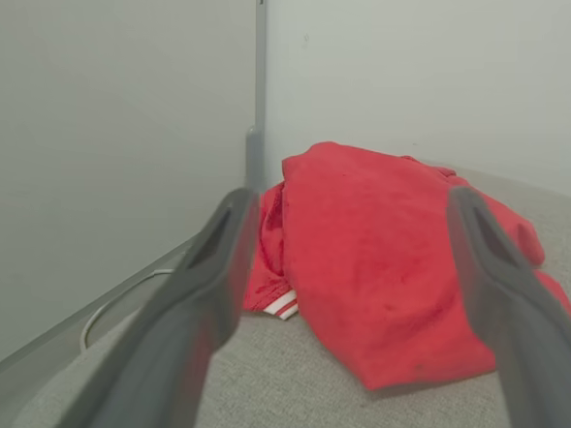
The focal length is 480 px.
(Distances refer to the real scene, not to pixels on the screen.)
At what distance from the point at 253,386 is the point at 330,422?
52 mm

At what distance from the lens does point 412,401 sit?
273 mm

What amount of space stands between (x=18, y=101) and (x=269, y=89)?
46.5 cm

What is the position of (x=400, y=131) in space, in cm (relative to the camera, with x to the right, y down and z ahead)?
(20.4, -14.9, 82.2)

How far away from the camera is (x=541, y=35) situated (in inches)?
24.03

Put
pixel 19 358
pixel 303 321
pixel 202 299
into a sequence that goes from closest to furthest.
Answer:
pixel 202 299
pixel 303 321
pixel 19 358

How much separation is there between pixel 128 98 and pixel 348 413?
0.62m

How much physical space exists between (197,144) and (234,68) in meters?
0.16

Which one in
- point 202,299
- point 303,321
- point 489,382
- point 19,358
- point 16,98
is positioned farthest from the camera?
point 19,358

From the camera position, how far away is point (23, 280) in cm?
73.8

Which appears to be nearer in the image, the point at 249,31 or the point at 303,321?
the point at 303,321

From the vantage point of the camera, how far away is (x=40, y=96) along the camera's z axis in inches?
25.45

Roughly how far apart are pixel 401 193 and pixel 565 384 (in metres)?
0.33

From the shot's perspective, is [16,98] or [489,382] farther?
[16,98]

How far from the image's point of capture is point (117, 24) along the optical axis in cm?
68.5

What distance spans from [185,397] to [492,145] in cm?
75.2

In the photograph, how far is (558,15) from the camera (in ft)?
1.92

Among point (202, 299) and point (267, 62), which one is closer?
point (202, 299)

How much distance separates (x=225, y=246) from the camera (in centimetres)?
9.1

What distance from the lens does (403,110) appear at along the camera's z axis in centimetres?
80.0

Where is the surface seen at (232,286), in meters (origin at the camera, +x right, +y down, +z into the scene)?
(-0.009, 0.013, 0.088)

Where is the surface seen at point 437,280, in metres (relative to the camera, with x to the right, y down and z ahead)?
(0.100, 0.044, 0.309)

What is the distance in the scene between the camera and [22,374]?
2.627 ft
